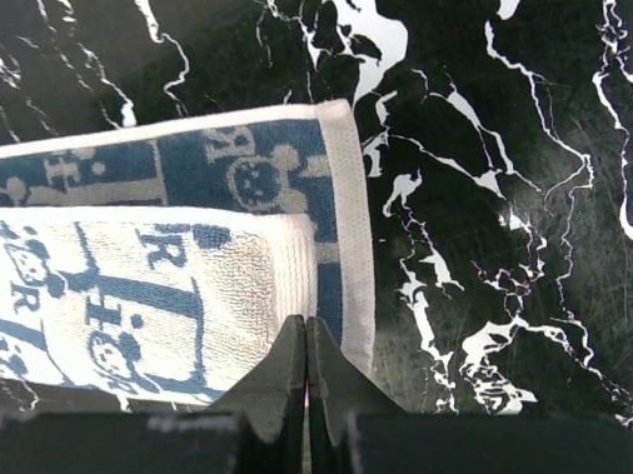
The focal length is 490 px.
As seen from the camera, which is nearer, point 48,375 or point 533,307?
point 533,307

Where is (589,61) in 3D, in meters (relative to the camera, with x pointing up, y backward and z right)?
(0.063, -0.181, 0.099)

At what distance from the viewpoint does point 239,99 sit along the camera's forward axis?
22.3cm

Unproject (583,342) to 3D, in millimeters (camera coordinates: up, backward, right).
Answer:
(-45, -205, 113)

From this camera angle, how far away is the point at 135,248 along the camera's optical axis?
19.2cm

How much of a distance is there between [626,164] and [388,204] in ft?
0.299

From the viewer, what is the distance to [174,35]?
22.5cm

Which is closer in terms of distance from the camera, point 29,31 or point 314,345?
point 314,345

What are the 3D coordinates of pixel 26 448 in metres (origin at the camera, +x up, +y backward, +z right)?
(-0.014, -0.032, -0.019)

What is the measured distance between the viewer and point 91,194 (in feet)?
0.779

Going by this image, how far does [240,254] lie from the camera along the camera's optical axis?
0.563 feet

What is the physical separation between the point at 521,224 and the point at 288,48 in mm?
122

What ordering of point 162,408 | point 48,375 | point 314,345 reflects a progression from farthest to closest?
1. point 162,408
2. point 48,375
3. point 314,345

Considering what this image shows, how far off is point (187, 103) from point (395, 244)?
11.7 cm

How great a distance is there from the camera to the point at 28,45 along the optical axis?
248 mm

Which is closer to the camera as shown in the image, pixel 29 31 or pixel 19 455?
pixel 19 455

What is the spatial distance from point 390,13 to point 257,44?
58mm

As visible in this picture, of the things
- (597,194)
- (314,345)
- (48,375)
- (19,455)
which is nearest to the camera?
(19,455)

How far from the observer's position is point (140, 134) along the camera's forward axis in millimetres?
224

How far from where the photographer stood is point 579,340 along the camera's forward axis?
0.205m

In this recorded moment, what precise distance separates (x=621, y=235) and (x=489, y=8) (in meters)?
0.101

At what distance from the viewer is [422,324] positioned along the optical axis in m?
0.224

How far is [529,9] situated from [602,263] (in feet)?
0.332
